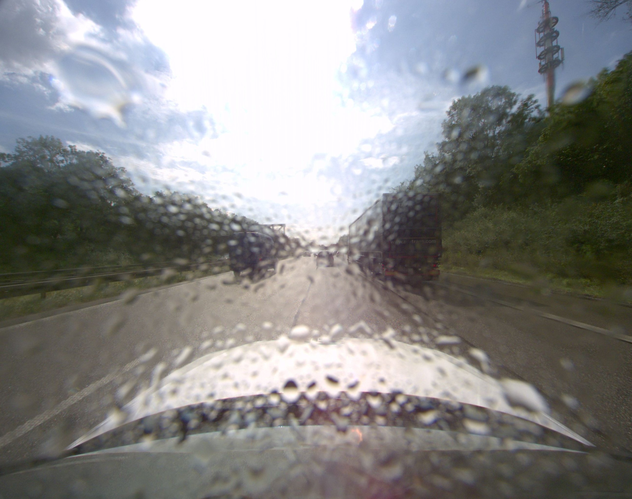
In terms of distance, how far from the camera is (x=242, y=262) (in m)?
12.7

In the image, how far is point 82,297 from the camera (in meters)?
7.39

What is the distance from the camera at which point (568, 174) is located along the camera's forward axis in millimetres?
18460

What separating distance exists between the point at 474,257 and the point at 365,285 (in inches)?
470

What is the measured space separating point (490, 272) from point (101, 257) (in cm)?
4802

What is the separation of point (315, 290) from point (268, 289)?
6.76ft

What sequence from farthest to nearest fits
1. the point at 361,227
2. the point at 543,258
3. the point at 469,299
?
the point at 361,227 → the point at 543,258 → the point at 469,299

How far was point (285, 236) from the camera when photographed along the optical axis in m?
56.3

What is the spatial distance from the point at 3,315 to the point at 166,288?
16.0 ft

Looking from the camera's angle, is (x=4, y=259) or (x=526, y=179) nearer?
(x=526, y=179)

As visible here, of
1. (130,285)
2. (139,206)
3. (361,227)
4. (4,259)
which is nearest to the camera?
(130,285)

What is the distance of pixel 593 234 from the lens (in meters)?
10.4

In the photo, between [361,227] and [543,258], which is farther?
[361,227]

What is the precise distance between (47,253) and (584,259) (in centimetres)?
4987

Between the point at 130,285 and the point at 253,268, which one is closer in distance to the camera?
the point at 130,285

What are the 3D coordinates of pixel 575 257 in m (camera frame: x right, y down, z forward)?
(11.40, 0.42, 10.59)

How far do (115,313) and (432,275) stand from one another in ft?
35.3

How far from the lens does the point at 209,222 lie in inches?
2788

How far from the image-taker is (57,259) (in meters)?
30.1

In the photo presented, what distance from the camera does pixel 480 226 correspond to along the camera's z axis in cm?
1938

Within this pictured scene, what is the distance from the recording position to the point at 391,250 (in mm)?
9658

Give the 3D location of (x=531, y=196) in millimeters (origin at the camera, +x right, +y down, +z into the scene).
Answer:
(17572, -4216, 19669)

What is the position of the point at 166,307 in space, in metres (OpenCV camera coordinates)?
(-4.37, 1.66, 6.70)
